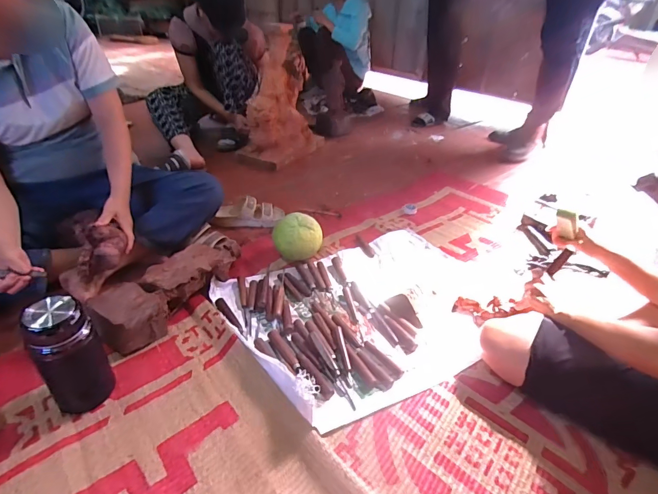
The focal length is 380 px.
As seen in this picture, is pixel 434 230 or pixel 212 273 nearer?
pixel 212 273

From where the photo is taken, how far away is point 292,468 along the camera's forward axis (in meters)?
0.636

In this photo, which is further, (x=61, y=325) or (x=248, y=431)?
(x=248, y=431)

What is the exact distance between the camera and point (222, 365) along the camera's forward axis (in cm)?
79.3

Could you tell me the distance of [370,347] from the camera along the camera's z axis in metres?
0.837

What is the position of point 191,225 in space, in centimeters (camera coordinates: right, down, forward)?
(-37.6, -5.9, 104.9)

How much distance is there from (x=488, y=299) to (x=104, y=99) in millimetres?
1069

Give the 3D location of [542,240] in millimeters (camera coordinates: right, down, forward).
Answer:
(663, -19, 1192)

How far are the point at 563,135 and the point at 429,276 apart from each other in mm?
1545

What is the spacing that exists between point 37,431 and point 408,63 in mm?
2620

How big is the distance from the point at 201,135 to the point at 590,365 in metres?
1.671

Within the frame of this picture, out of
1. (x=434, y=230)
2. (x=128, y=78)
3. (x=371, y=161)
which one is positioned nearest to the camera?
(x=434, y=230)

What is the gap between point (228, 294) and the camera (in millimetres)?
961

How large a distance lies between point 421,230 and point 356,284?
372 mm

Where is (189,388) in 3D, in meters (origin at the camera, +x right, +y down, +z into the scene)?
(-0.273, 0.276, 0.751)

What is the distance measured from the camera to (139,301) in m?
0.815

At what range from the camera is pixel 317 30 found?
223.7 cm

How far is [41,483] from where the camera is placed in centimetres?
59.3

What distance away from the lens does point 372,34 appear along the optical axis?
259.2 centimetres

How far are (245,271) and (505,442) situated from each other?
70.7 centimetres

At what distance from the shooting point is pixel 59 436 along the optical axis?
65.8 centimetres

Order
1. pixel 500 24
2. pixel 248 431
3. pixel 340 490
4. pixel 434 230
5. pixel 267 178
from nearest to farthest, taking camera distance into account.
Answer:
pixel 340 490, pixel 248 431, pixel 434 230, pixel 267 178, pixel 500 24

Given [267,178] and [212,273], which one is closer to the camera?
[212,273]
